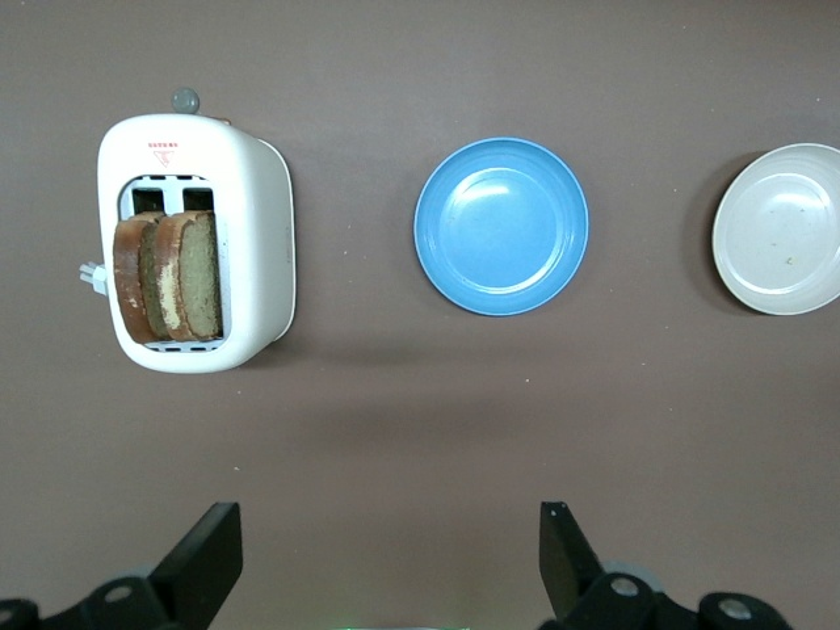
Input: The bread slice near (185, 242) within 20 centimetres of the fingers' ends? (Y/N)
Output: N.
Input: Estimate how much forward motion is left before the fingertips draw level with the white toaster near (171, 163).
Output: About 26.7 centimetres.
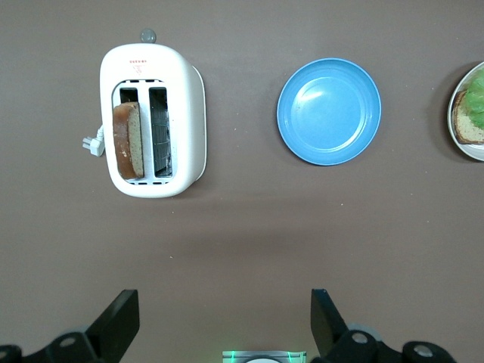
Input: The white toaster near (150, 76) within 20 centimetres of the fingers' ends? (Y/N)
Output: N.
Input: Estimate how much forward motion is left before the fingertips draw level with the slice near (126, 125).
Output: About 21.6 centimetres.
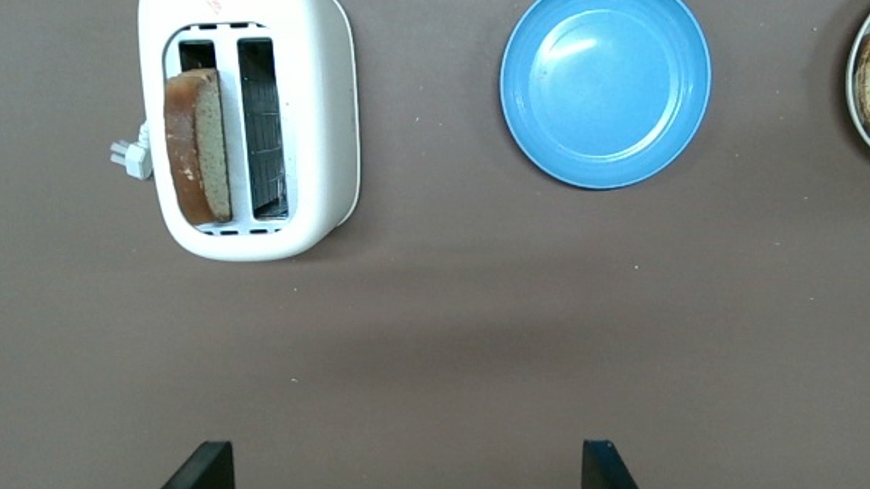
Input: The bread slice near (193, 101) within 15 centimetres of the fingers' ends? (Y/N)
Output: N.
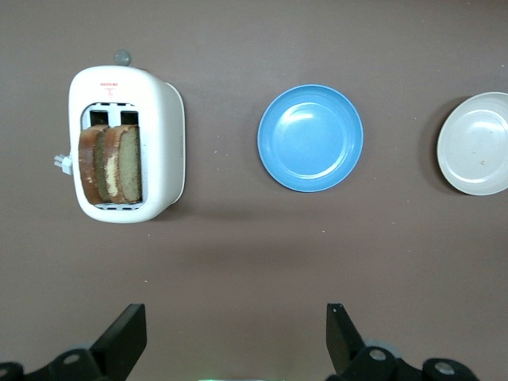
Input: The bread slice near (122, 166) within 20 centimetres of the fingers' ends? (Y/N)
Output: N.
